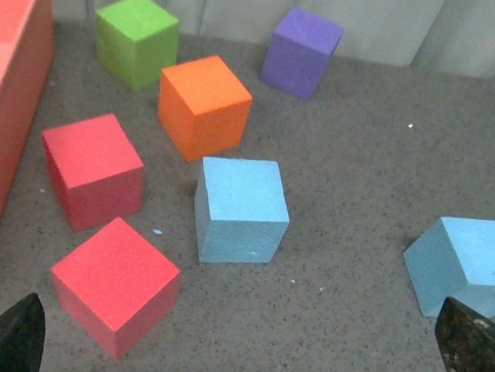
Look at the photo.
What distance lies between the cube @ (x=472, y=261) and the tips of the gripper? My estimate: 12.1 inches.
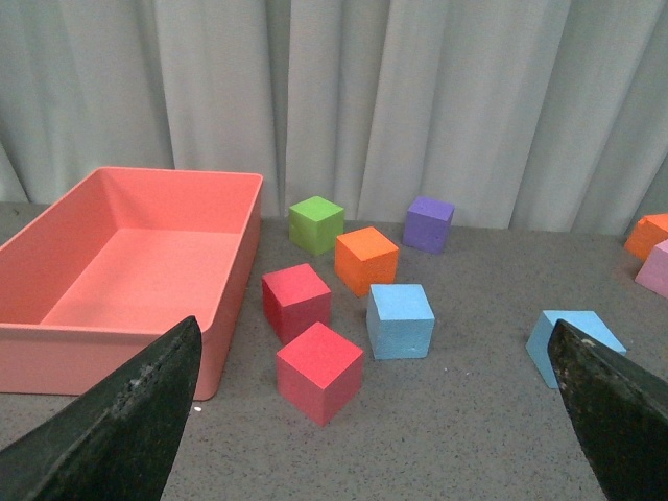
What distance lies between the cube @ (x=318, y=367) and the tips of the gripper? My estimate: 11.3 inches.
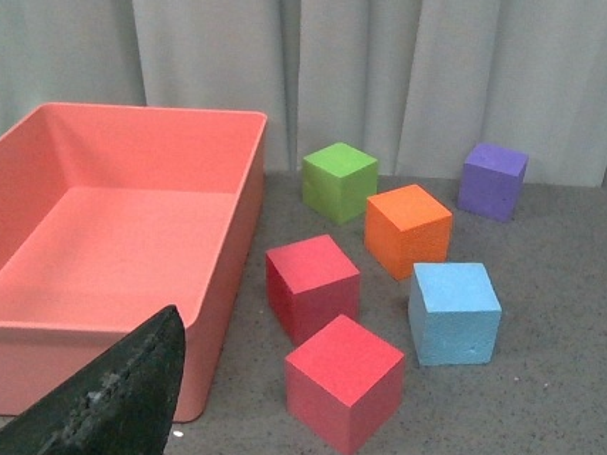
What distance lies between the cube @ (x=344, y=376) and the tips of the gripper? My estimate: 11.3 inches.
